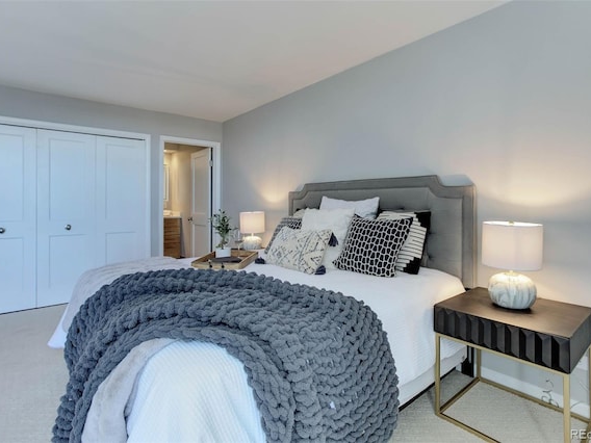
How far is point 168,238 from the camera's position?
19.1 feet

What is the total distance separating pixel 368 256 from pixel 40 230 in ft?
11.9

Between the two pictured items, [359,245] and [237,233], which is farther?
[237,233]

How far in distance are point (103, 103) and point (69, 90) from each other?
1.38 feet

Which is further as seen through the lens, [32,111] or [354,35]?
[32,111]

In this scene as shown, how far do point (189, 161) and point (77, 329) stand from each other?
168 inches

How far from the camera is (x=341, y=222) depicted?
2.46 metres

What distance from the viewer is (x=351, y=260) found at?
218 centimetres

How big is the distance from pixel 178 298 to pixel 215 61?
7.54 ft

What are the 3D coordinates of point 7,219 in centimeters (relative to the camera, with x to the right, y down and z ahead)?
(-298, -2, 352)

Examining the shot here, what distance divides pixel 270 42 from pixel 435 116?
135 cm

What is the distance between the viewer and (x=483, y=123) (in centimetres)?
211

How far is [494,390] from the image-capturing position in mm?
2017

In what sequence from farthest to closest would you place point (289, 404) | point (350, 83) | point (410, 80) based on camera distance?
point (350, 83), point (410, 80), point (289, 404)

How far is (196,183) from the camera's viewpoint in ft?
17.4

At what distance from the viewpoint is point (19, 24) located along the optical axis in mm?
2300

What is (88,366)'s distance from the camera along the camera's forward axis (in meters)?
1.20

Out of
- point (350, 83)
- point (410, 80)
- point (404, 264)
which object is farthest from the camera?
point (350, 83)

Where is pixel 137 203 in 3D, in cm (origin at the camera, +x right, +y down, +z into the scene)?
(-201, -23, 430)

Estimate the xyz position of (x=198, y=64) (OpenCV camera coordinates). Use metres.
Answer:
(-0.84, -1.36, 2.89)

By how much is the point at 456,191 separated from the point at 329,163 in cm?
133

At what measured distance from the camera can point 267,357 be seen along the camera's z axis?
1.00 m

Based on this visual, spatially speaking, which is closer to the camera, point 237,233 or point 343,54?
point 343,54
